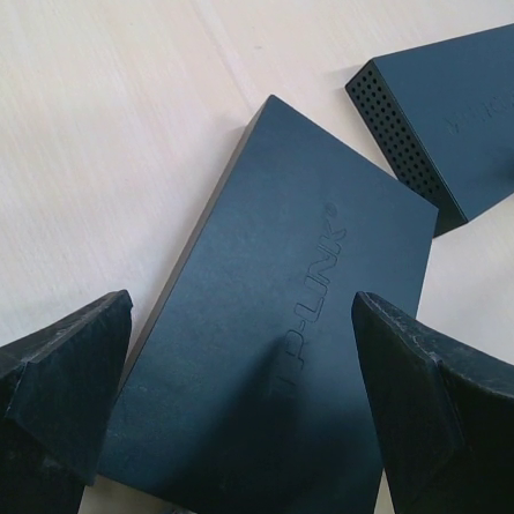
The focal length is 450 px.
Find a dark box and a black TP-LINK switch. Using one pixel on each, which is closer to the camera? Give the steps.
Dark box: at (241, 418), depth ≈ 14.9 cm
Black TP-LINK switch: at (455, 109), depth ≈ 25.4 cm
Comparison: 14.9 < 25.4
Closer to the camera: dark box
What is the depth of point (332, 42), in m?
0.263
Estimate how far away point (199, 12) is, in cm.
22.6
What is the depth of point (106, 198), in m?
0.177
